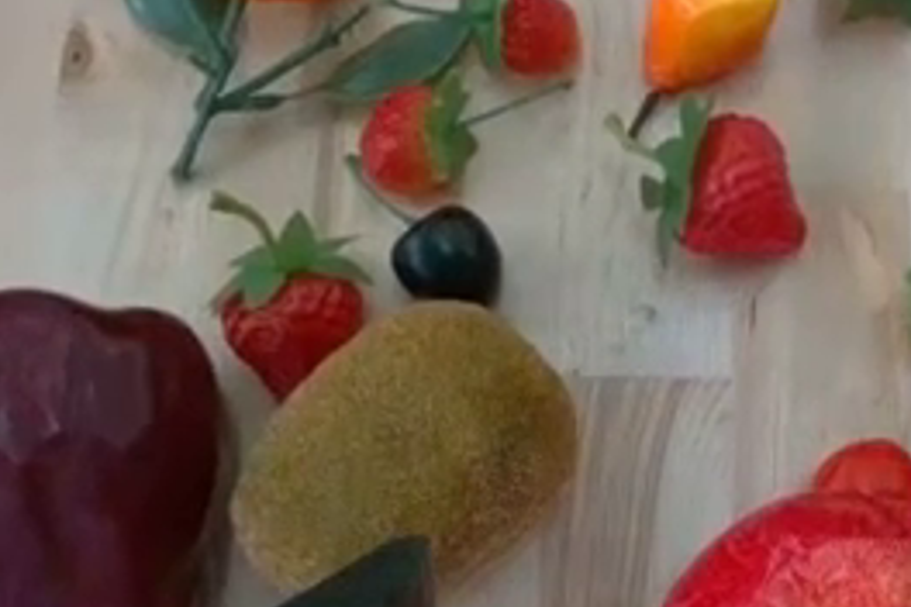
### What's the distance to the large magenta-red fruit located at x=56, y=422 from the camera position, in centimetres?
20.9 centimetres.

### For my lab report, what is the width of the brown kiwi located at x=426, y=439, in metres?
0.068 metres.

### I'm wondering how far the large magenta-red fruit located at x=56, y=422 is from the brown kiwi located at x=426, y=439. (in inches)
2.7 inches.

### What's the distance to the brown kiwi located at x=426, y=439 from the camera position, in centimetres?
21.2 centimetres.

